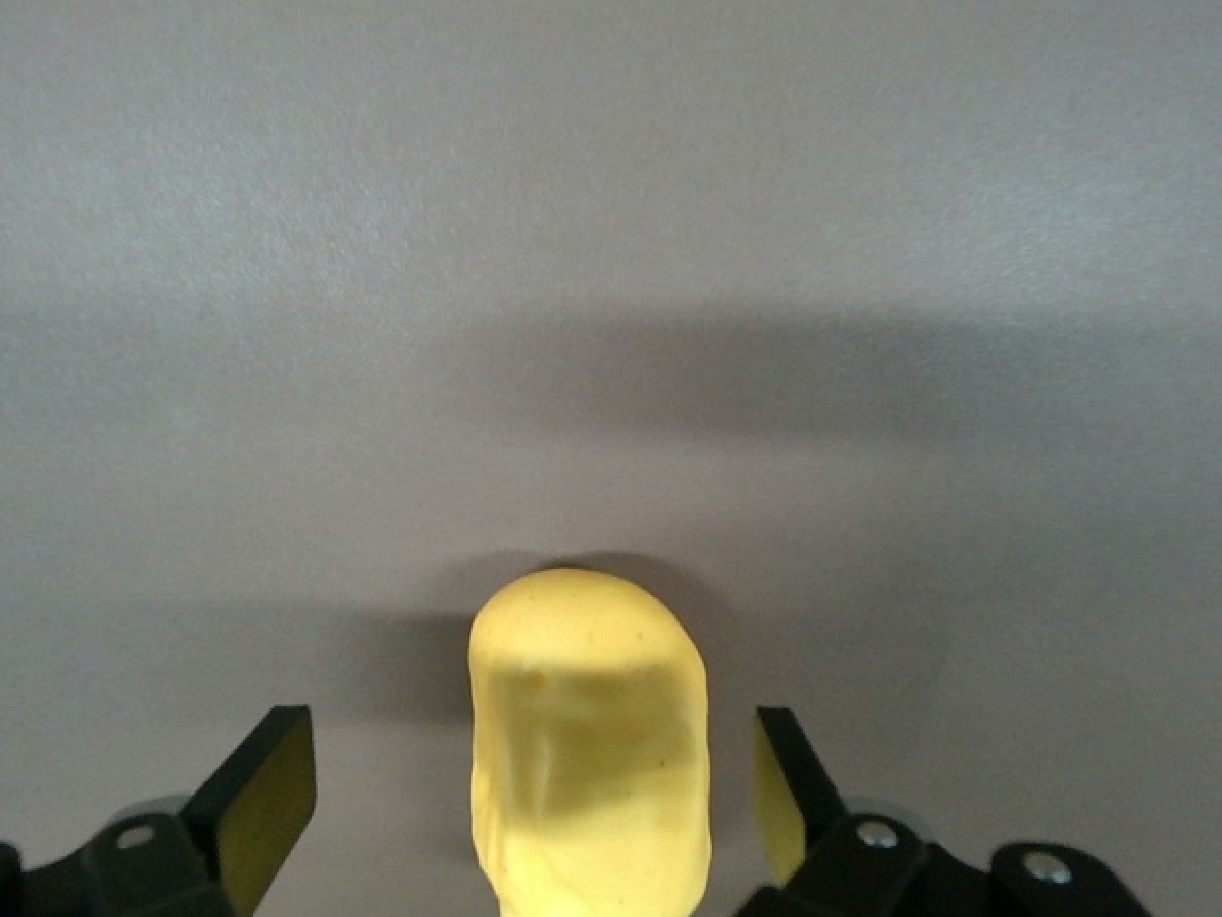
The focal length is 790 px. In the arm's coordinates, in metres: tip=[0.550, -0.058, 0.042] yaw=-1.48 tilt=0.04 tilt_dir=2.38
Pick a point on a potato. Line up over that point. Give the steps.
Potato: at (591, 772)
Where the gripper would land: (533, 762)
Offset right in the image ≈ 0.012 m
Offset up in the image ≈ 0.002 m
Image right, in the arm's axes = (cos(yaw), sin(yaw)) = (cos(-1.48), sin(-1.48)) = (0.091, -0.996)
Image up, in the arm's axes = (-sin(yaw), cos(yaw)) = (0.996, 0.091)
Move = offset right × image right + offset up × image up = 0.012 × (0.091, -0.996) + 0.002 × (0.996, 0.091) = (0.003, -0.012) m
Target = tip + move = (0.550, -0.058) + (0.003, -0.012) = (0.553, -0.070) m
Length of the move = √(0.003² + (-0.012)²) = 0.012 m
Lined up already (within 0.02 m)? 0.012 < 0.02, so yes
